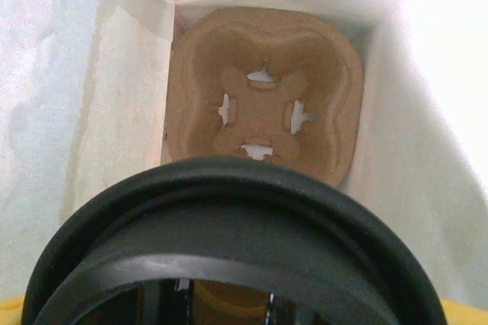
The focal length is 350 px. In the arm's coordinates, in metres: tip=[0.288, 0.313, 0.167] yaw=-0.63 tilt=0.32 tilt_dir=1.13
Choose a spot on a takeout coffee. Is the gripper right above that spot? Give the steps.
Takeout coffee: at (233, 271)
Going straight down, the gripper lands at: (222, 306)
Error right in the image: about 0.005 m
Error up in the image: about 0.027 m
Image right, in the arm's axes = (cos(yaw), sin(yaw)) = (cos(-0.63), sin(-0.63)) = (0.808, -0.589)
Image up, in the arm's axes = (-sin(yaw), cos(yaw)) = (0.589, 0.808)
Move = error right * image right + error up * image up = 0.005 * (0.808, -0.589) + 0.027 * (0.589, 0.808) = (0.020, 0.019) m
Goal = tip + move = (0.288, 0.313) + (0.020, 0.019) = (0.308, 0.332) m
Length of the move = sqrt(0.020^2 + 0.019^2) = 0.028 m
Lined up (within 0.02 m)? 0.028 >= 0.02, so no
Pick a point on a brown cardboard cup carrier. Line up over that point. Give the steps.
Brown cardboard cup carrier: at (264, 84)
Going straight down, the gripper lands at: (222, 306)
Error right in the image: about 0.019 m
Error up in the image: about 0.073 m
Image right, in the arm's axes = (cos(yaw), sin(yaw)) = (cos(-0.63), sin(-0.63)) = (0.808, -0.589)
Image up, in the arm's axes = (-sin(yaw), cos(yaw)) = (0.589, 0.808)
Move = error right * image right + error up * image up = 0.019 * (0.808, -0.589) + 0.073 * (0.589, 0.808) = (0.058, 0.048) m
Goal = tip + move = (0.288, 0.313) + (0.058, 0.048) = (0.346, 0.361) m
Length of the move = sqrt(0.058^2 + 0.048^2) = 0.075 m
Lined up before moving (within 0.02 m)? 0.075 >= 0.02, so no
